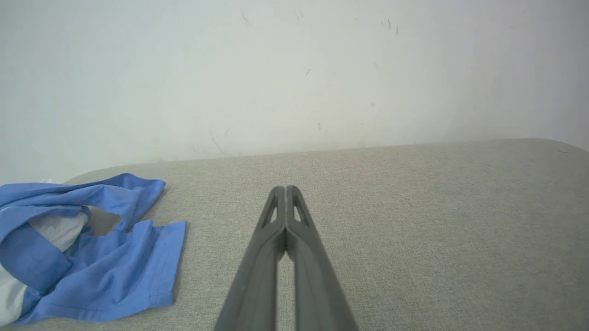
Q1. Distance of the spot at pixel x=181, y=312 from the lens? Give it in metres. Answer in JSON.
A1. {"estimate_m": 0.199}

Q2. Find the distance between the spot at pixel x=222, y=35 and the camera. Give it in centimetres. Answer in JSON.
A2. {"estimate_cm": 44.8}

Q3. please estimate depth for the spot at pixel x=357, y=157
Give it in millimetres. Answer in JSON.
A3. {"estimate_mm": 418}

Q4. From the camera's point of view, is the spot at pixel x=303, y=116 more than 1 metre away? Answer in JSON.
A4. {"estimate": false}

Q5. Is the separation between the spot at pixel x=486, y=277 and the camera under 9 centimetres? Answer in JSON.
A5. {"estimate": false}

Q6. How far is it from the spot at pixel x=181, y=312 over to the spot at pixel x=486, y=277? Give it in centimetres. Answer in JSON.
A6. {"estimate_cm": 28.5}

